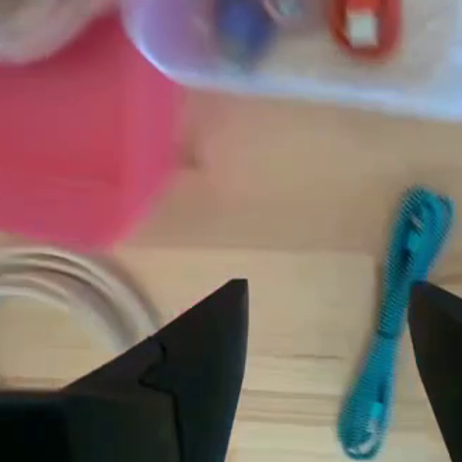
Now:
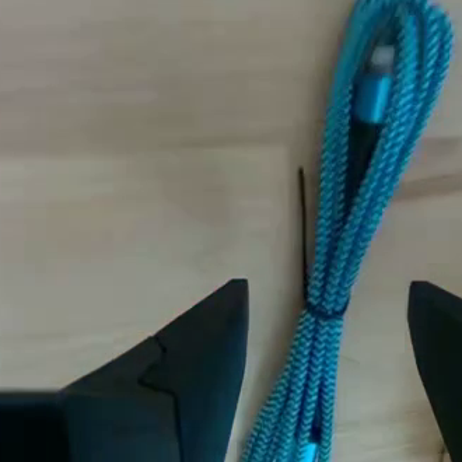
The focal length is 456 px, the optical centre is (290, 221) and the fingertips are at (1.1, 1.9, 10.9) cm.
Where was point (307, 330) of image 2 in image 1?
[376, 346]
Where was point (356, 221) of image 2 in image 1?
[402, 290]
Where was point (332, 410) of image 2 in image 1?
[390, 391]
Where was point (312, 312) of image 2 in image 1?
[380, 335]
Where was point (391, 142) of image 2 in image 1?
[421, 256]
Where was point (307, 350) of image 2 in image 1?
[376, 355]
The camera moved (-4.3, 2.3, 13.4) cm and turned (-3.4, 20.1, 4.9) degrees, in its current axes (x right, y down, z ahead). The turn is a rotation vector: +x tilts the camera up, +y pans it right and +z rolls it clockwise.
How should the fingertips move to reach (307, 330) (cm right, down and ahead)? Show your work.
In image 1: (376, 346)
Lens distortion: small
With the camera's turn undone = (376, 346) rotated by (3.4, -20.1, -4.9) degrees = (223, 316)
Shift in x = 223 − 307 = -84 px
Pixels from centre = 223 − 290 = -67 px
Depth = (focal length × move right − pixels from centre × move ahead) / shift = (456 × (-4.3) − (-67) × 13.4) / (-84) = (-1960.8 − (-897.8)) / (-84) = -1063 / (-84) = 12.7 cm
Right of the camera = (x − centre x) × depth / focal length = (307 − 290) × 12.7 / 456 = 0.5 cm
Down from the camera = (y − centre y) × depth / focal length = (330 − 221) × 12.7 / 456 = 3.0 cm
Offset = (right, down, depth) − fingertips = (0.5, 3.0, 12.7) − (1.1, 1.9, 10.9) = (-0.6, 1.1, 1.8) cm
Between the fingers? maybe
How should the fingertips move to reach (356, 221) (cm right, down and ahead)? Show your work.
In image 1: (402, 290)
Lens distortion: small
With the camera's turn undone = (402, 290) rotated by (3.4, -20.1, -4.9) degrees = (244, 258)
Shift in x = 244 − 356 = -112 px
Pixels from centre = 244 − 290 = -46 px
Depth = (focal length × move right − pixels from centre × move ahead) / shift = (456 × (-4.3) − (-46) × 13.4) / (-112) = (-1960.8 − (-616.4)) / (-112) = -1344.4 / (-112) = 12.0 cm
Right of the camera = (x − centre x) × depth / focal length = (356 − 290) × 12.0 / 456 = 1.7 cm
Down from the camera = (y − centre y) × depth / focal length = (221 − 221) × 12.0 / 456 = 0.0 cm
Offset = (right, down, depth) − fingertips = (1.7, 0.0, 12.0) − (1.1, 1.9, 10.9) = (0.6, -1.9, 1.1) cm
Between the fingers? no
